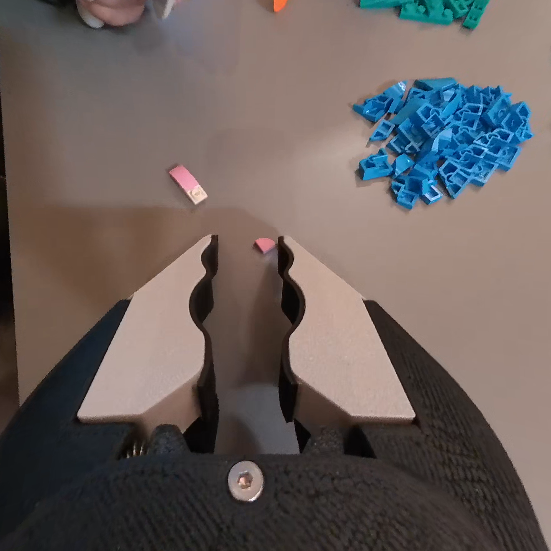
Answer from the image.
With the surface at (476, 416) as zero, what's the depth of the grey table located at (119, 89)? In centimetres, please. No need to be exact. Write numbers in words.
Ten centimetres.
With the surface at (56, 460) as zero, what's the depth of the surface at (172, 27)? In centimetres, please. No need to be exact. Write numbers in words.
Thirteen centimetres.
With the surface at (171, 428) as zero, what's the depth of the surface at (230, 366)? In centimetres, please. No need to be exact. Write numbers in words.
Eight centimetres.
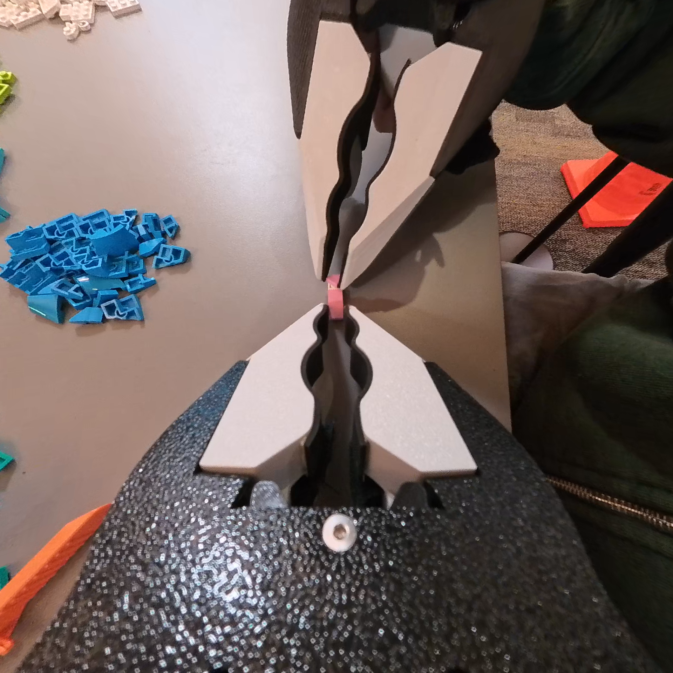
With the surface at (154, 616) as zero, what's the depth of the surface at (320, 191)? In centimetres, please. No need to be exact. Write numbers in words.
Nine centimetres.
With the long pink brick located at (335, 303) as zero, what's the depth of the surface at (271, 66)? In centimetres, please. No need to be exact. Write numbers in words.
Seven centimetres.
With the surface at (624, 404) as zero, what's the depth of the surface at (537, 414)? In centimetres, please. No need to be exact. Write numbers in words.
Four centimetres.
